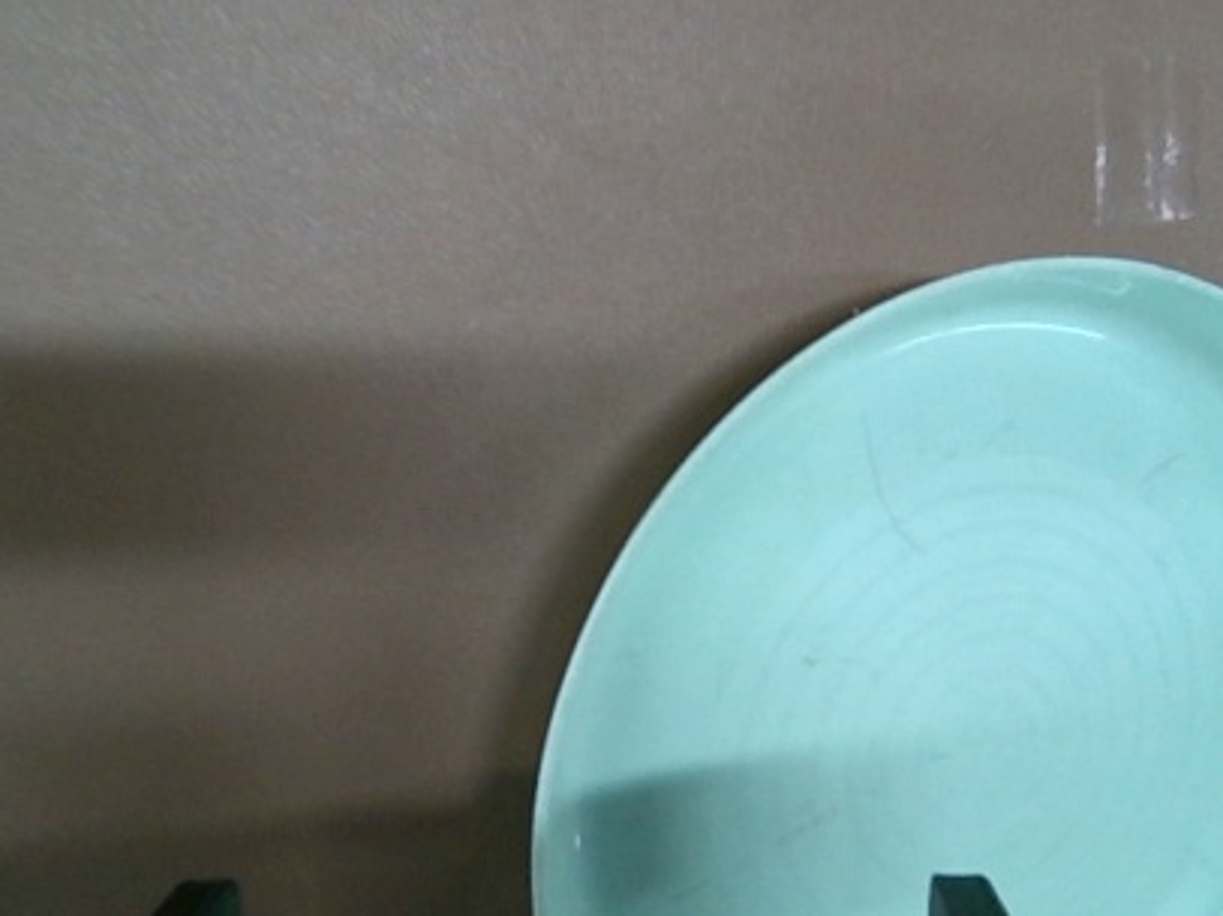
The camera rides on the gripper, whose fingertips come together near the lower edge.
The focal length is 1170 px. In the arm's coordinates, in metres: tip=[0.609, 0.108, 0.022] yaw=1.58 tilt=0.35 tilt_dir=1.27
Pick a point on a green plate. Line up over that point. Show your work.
Green plate: at (1032, 593)
Spot straight below the gripper: (556, 847)
Gap right in the picture ≈ 0.096 m
Gap up in the picture ≈ 0.025 m
Picture right, in the arm's axes = (cos(yaw), sin(yaw)) = (cos(1.58), sin(1.58)) = (-0.009, 1.000)
Picture up, in the arm's axes = (-sin(yaw), cos(yaw)) = (-1.000, -0.009)
Move = gap right × picture right + gap up × picture up = 0.096 × (-0.009, 1.000) + 0.025 × (-1.000, -0.009) = (-0.026, 0.096) m
New position = tip + move = (0.609, 0.108) + (-0.026, 0.096) = (0.583, 0.204) m
Length of the move = √((-0.026)² + 0.096²) = 0.099 m
Lined up already (within 0.02 m)? 0.099 ≥ 0.02, so no
